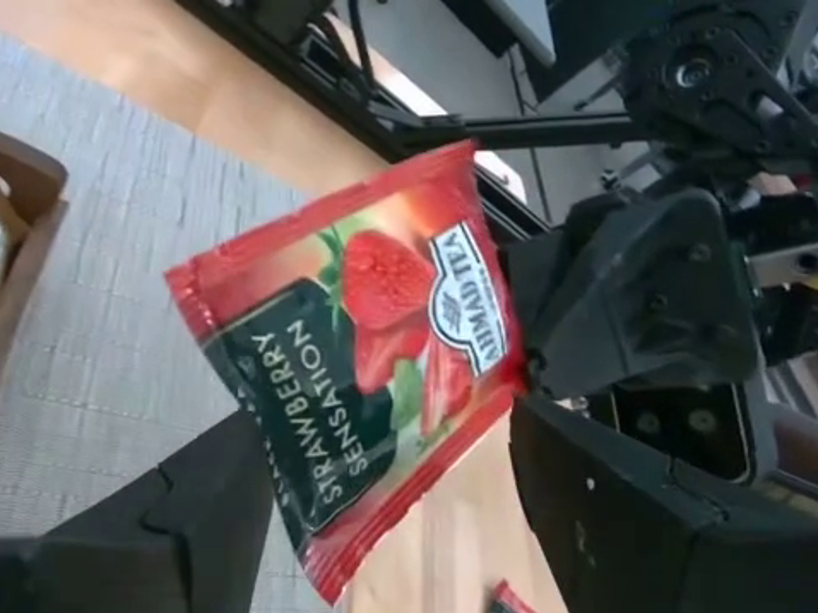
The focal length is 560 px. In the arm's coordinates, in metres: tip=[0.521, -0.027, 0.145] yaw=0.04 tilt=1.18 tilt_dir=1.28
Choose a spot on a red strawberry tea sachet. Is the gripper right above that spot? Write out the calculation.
Red strawberry tea sachet: at (360, 360)
Going straight down, the gripper lands at: (388, 411)
Error right in the picture ≈ -0.011 m
Error up in the picture ≈ 0.005 m
Picture right, in the arm's axes = (cos(yaw), sin(yaw)) = (cos(0.04), sin(0.04)) = (0.999, 0.040)
Picture up, in the arm's axes = (-sin(yaw), cos(yaw)) = (-0.040, 0.999)
Move = error right × picture right + error up × picture up = -0.011 × (0.999, 0.040) + 0.005 × (-0.040, 0.999) = (-0.011, 0.005) m
Target = tip + move = (0.521, -0.027) + (-0.011, 0.005) = (0.510, -0.022) m
Distance to move = √((-0.011)² + 0.005²) = 0.012 m
Lined up (within 0.02 m)? 0.012 < 0.02, so yes
